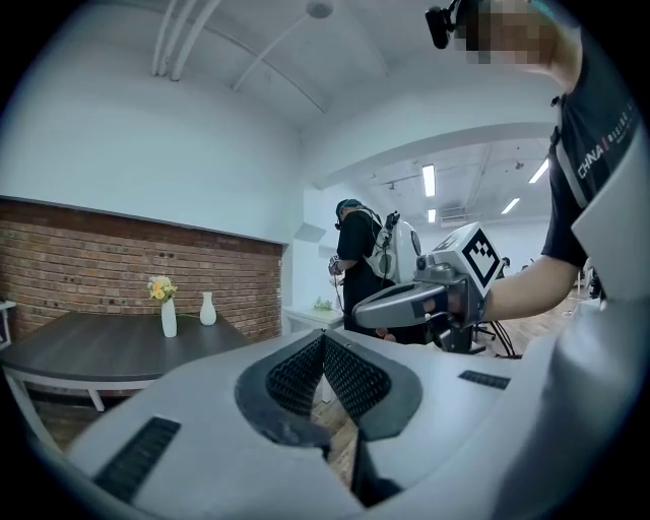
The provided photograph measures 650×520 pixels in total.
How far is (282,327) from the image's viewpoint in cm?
157.3

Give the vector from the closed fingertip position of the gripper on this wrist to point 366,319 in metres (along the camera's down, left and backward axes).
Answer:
(0.013, -0.036, -0.046)

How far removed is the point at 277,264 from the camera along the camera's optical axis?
5.431 ft

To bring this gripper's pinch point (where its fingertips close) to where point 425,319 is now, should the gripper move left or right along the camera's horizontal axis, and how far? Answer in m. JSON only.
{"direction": "right", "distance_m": 0.102}

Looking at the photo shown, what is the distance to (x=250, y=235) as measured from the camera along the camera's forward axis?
128.1cm

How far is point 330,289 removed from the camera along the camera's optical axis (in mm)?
2102

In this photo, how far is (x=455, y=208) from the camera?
147.89 inches

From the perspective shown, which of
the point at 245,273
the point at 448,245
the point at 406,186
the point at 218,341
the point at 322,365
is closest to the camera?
the point at 322,365

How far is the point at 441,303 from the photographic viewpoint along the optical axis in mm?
150

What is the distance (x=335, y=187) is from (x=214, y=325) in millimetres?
2510

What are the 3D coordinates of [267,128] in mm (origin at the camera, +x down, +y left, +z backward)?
(-1537, 685, -1429)

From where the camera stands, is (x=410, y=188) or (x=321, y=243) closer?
(x=321, y=243)

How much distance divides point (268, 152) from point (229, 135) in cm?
46.4

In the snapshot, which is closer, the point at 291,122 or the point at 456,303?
the point at 456,303

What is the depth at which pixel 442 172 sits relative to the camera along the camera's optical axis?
2513 mm

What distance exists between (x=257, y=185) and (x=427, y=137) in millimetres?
1581

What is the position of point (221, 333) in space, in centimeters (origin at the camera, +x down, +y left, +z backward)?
(42.8, 58.5, -71.7)

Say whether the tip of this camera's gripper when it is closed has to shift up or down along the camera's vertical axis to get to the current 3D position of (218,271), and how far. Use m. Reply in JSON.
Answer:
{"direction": "down", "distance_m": 0.064}

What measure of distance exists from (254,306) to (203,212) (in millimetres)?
954

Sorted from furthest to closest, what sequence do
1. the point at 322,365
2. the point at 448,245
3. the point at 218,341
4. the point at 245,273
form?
the point at 245,273 > the point at 218,341 > the point at 448,245 > the point at 322,365

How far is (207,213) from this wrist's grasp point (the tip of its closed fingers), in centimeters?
133.9

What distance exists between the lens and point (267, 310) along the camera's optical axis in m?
1.505

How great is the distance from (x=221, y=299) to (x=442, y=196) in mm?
4953

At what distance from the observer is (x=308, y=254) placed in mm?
1762

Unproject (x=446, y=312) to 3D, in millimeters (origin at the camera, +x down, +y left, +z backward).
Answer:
(64, -142, -148)

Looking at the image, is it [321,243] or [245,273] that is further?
[321,243]

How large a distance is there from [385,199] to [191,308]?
4.225 m
